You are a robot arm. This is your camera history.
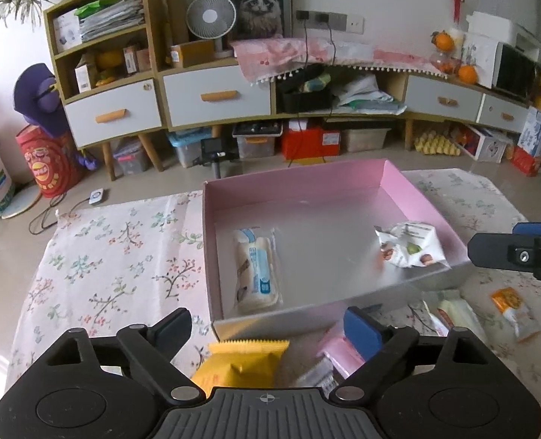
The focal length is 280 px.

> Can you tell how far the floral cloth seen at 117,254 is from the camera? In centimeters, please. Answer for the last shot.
30.5cm
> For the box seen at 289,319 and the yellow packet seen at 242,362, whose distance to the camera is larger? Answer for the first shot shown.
the box
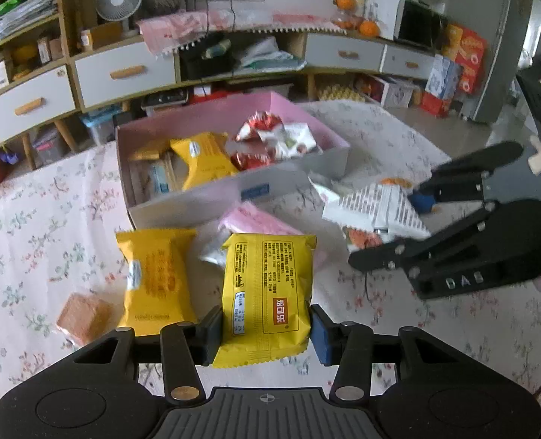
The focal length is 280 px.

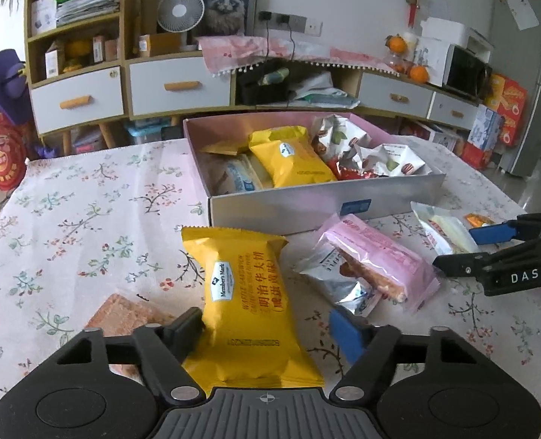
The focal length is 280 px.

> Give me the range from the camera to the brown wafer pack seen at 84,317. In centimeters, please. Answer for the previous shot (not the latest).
17.6cm
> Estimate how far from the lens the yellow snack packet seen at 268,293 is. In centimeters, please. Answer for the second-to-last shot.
13.6cm
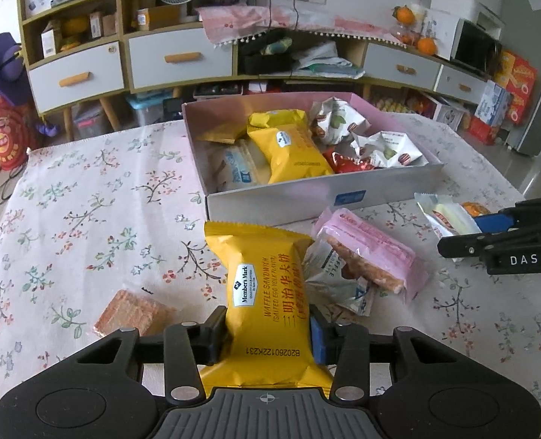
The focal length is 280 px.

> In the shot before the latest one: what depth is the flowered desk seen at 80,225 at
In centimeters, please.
22.3cm
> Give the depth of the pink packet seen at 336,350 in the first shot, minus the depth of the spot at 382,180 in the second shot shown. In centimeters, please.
-15.8cm
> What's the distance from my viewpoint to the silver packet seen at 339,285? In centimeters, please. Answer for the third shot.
17.4cm
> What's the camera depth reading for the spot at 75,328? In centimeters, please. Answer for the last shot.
15.8cm
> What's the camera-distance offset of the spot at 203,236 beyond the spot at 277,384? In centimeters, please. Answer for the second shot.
9.2cm
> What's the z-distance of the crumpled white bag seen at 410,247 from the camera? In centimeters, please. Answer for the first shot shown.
24.1cm
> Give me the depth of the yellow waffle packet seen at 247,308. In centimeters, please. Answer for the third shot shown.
13.0cm
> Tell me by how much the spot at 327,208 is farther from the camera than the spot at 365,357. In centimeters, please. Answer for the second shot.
11.6cm
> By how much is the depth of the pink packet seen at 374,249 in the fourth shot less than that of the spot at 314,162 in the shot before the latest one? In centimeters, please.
5.2cm
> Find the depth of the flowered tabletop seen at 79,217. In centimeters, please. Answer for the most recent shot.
23.4cm
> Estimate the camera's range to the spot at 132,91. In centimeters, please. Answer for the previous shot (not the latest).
82.2cm
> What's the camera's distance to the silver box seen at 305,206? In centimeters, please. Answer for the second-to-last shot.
21.7cm
